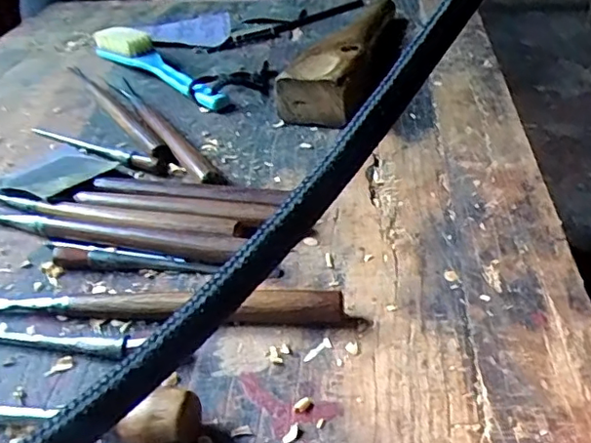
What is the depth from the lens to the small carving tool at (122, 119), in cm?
55.8
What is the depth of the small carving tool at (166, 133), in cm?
51.6
